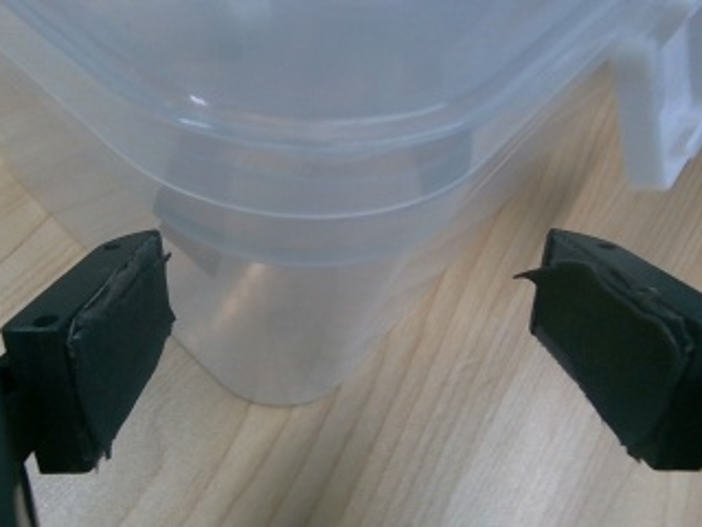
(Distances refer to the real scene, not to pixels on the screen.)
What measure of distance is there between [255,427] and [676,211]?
0.681ft

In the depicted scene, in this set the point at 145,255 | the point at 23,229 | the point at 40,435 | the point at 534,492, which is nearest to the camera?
the point at 40,435

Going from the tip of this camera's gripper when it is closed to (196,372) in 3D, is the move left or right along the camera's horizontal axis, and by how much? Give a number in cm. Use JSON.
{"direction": "left", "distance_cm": 5.2}

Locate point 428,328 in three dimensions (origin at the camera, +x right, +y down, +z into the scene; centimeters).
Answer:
(2.7, 2.3, 17.1)

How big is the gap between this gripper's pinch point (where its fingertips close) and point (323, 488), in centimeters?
6.8

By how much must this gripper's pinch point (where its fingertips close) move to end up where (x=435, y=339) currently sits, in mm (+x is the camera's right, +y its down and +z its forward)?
(27, 24, 58)

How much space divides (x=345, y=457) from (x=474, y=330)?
0.214 feet

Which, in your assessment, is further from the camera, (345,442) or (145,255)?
(345,442)

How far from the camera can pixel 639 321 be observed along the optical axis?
78mm

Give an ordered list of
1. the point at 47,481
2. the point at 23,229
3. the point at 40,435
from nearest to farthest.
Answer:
1. the point at 40,435
2. the point at 47,481
3. the point at 23,229

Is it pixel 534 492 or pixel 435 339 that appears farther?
pixel 435 339

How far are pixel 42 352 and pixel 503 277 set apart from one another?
0.162 meters

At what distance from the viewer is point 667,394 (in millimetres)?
74

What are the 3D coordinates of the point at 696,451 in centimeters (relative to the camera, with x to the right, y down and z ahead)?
(5.3, 2.9, 7.7)

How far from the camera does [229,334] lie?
153 mm

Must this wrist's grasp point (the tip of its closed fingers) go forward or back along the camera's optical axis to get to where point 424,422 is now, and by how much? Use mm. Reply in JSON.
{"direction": "forward", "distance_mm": 40}

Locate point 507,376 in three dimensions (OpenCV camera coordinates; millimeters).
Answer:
(53, 39, 166)

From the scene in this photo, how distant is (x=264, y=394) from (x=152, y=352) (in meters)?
0.062

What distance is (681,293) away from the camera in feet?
0.263

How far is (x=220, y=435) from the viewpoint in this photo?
140 millimetres

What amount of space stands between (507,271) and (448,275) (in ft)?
0.081

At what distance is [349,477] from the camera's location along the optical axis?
0.457 feet

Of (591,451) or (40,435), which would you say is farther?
(591,451)

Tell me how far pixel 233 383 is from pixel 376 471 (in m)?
0.051

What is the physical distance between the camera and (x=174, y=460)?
0.440ft

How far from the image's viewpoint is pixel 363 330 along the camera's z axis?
16.6 centimetres

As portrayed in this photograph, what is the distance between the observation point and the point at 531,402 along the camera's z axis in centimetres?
16.2
